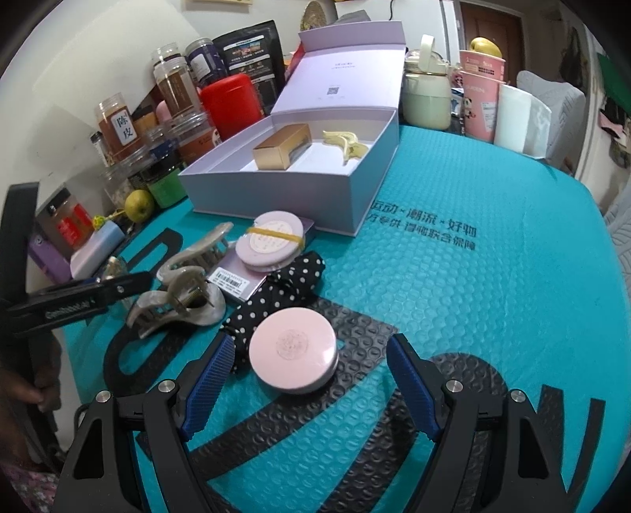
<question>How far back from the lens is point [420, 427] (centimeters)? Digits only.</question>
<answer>6.5</answer>
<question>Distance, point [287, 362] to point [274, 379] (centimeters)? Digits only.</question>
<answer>1.1</answer>
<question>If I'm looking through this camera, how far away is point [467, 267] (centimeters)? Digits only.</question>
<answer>15.9</answer>
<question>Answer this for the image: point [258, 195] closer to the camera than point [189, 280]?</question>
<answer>No.</answer>
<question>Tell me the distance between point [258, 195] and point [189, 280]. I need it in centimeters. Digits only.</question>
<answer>10.5</answer>
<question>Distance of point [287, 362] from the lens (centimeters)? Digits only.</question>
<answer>12.0</answer>
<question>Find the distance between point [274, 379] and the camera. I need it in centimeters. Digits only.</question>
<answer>11.6</answer>
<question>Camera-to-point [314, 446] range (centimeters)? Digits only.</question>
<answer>10.6</answer>
